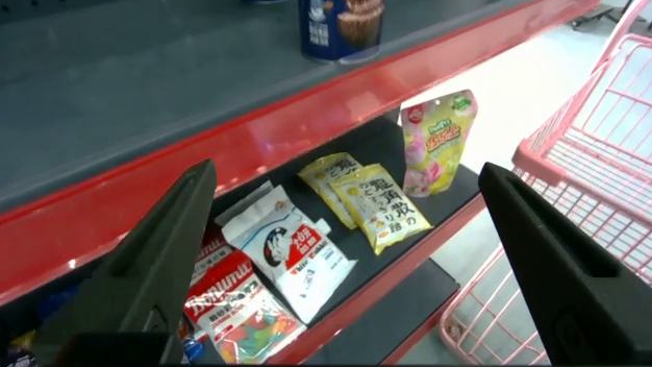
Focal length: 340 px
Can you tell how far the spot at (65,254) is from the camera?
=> 0.177 m.
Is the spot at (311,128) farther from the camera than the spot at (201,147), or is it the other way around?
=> The spot at (311,128).
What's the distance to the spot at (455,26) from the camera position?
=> 0.308 m.
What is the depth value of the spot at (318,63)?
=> 0.260 m.
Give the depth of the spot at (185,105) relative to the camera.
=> 0.222 m.
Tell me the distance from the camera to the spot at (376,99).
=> 0.273 m.
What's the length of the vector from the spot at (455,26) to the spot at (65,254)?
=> 0.335 m.
